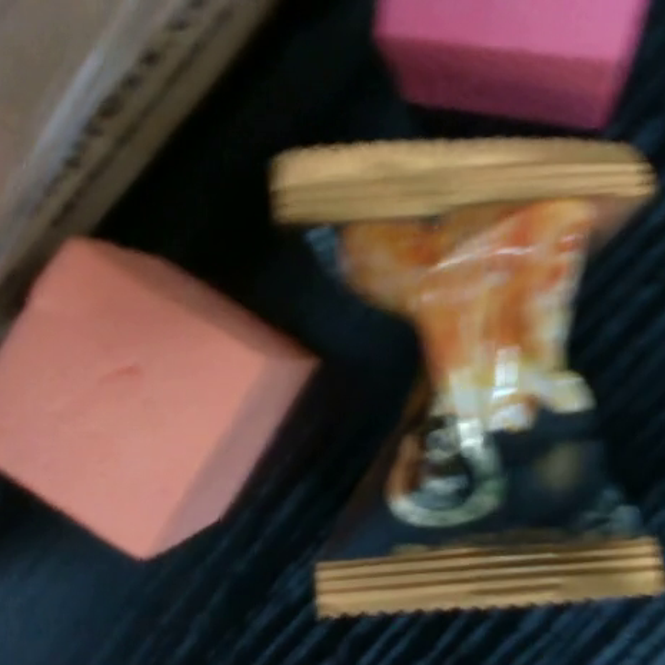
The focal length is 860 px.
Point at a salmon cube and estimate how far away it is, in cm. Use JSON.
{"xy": [130, 393], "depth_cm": 12.6}
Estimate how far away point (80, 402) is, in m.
0.13
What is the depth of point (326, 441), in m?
0.17
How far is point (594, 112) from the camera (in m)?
0.15
